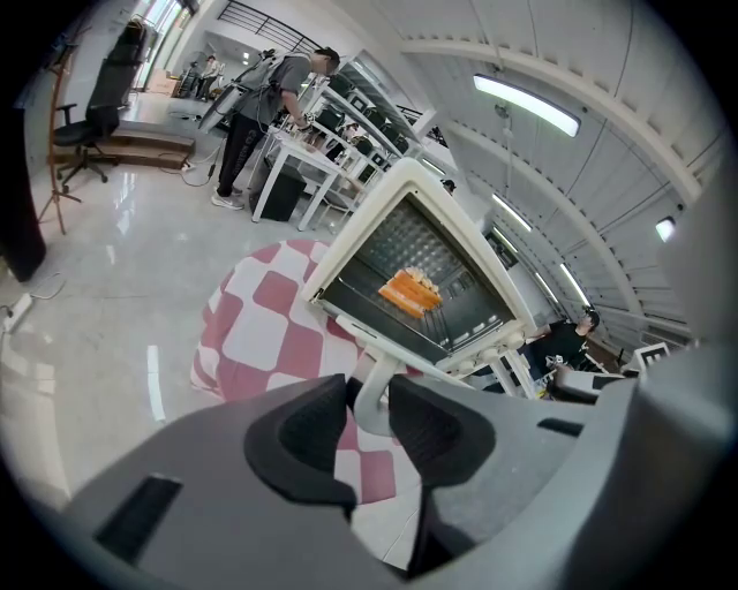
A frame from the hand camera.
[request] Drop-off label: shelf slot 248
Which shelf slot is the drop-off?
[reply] Slot 248
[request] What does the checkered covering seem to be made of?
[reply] Fabric
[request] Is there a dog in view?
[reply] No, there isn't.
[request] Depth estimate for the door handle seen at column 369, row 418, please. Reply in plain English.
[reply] Roughly 3.8 inches.
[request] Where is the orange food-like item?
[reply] It is inside the open white oven.
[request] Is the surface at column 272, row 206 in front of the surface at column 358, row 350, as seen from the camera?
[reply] No
